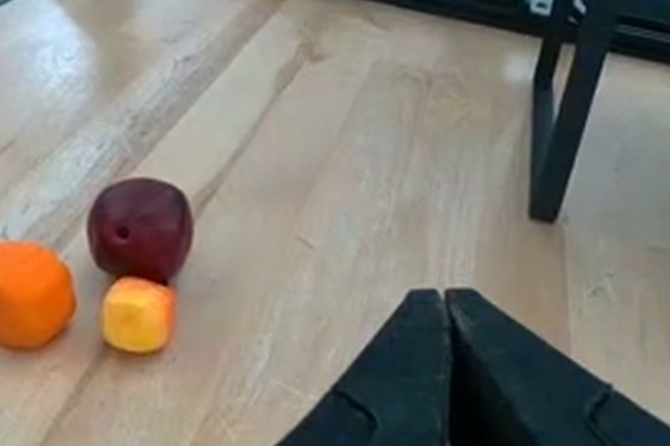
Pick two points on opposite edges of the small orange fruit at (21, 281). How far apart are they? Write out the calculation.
True span ≈ 4.0 cm
Opposite edges: (21, 242), (21, 347)
Span in pixels = 347 - 242 = 105 px
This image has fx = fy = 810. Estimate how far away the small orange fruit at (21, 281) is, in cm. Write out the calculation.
Depth = focal length × true span / span in pixels = 810 × 4.0 / 105 = 30.9 cm
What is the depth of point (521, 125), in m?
0.563
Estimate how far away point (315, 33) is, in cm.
65.0
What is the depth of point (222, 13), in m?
0.656
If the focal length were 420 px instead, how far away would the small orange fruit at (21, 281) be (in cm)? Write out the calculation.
Depth = focal length × true span / span in pixels = 420 × 4.0 / 105 = 16.0 cm
